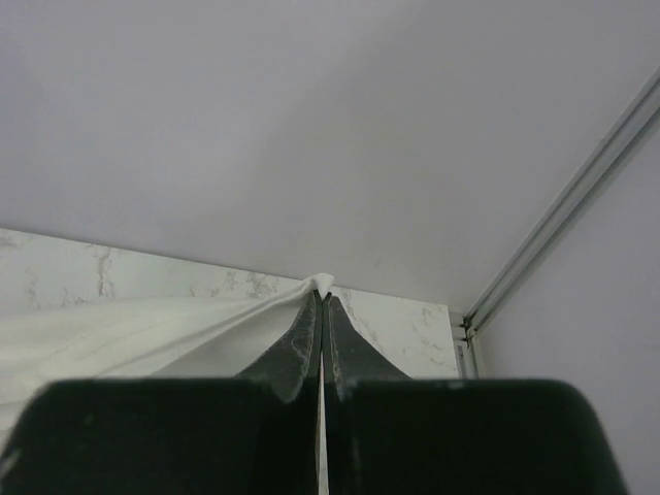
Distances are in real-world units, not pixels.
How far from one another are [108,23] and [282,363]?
0.510m

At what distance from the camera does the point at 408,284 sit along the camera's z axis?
0.724 meters

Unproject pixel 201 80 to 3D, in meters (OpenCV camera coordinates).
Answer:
(-0.153, -0.203, 0.485)

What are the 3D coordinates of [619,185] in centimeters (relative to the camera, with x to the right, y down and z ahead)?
(35.5, -7.7, 48.6)

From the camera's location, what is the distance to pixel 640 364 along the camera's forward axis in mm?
419

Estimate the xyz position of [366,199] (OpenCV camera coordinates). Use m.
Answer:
(0.057, -0.072, 0.596)

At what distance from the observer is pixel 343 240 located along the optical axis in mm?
660

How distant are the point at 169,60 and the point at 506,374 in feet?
2.187

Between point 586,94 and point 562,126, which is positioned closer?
point 586,94

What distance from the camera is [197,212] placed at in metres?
0.640

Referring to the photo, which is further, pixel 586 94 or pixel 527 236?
pixel 527 236

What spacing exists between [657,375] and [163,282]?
67.0 cm

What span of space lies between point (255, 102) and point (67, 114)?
0.258 m

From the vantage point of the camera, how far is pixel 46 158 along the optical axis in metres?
0.584

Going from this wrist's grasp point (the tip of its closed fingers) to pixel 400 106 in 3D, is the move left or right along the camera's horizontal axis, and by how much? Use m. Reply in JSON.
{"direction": "right", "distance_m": 0.090}

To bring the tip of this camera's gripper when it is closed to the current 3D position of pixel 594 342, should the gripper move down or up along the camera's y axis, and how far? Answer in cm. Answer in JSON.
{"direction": "down", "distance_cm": 9.4}

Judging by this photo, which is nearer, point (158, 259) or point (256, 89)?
point (256, 89)

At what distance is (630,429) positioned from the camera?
1.373 ft

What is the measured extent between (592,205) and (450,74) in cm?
26.1

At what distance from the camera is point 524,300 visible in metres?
0.640

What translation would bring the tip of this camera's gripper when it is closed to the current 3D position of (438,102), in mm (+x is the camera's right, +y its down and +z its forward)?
(134, -196, 332)

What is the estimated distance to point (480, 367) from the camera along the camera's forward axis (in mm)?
714

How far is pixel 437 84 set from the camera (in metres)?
0.465

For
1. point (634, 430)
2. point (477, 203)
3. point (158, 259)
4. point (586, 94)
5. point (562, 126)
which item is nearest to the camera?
point (634, 430)

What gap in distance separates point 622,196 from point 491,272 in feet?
0.806

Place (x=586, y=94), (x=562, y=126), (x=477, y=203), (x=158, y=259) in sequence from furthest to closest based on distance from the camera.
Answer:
(x=158, y=259)
(x=477, y=203)
(x=562, y=126)
(x=586, y=94)

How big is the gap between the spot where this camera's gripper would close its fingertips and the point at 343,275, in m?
0.573
